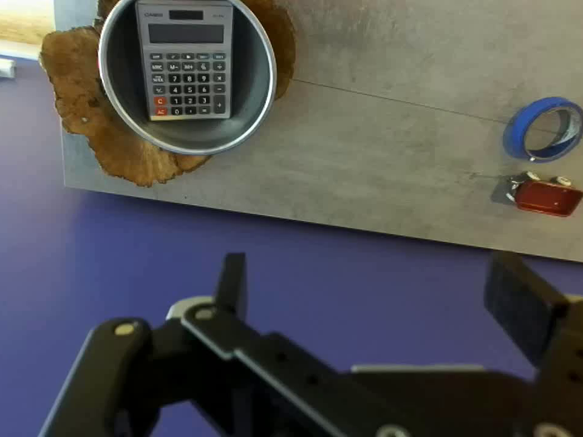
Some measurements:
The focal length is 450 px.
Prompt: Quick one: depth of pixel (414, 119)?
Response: 25.7 in

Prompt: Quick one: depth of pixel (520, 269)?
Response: 5.5 in

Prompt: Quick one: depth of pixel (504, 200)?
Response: 29.4 in

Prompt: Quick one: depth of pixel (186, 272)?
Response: 23.9 in

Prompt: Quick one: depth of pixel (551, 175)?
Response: 28.6 in

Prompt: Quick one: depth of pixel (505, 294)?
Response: 5.8 in

